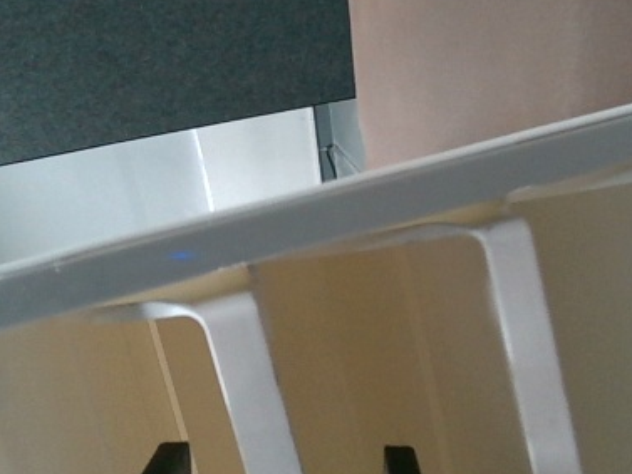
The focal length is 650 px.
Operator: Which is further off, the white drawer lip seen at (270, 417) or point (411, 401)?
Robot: Point (411, 401)
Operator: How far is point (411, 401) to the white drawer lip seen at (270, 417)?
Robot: About 0.074 m
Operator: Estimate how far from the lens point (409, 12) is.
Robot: About 0.440 m
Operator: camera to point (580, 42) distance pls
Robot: About 0.265 m
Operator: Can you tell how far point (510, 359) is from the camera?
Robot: About 0.157 m
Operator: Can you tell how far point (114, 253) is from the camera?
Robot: About 0.132 m
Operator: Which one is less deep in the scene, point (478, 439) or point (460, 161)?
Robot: Point (460, 161)
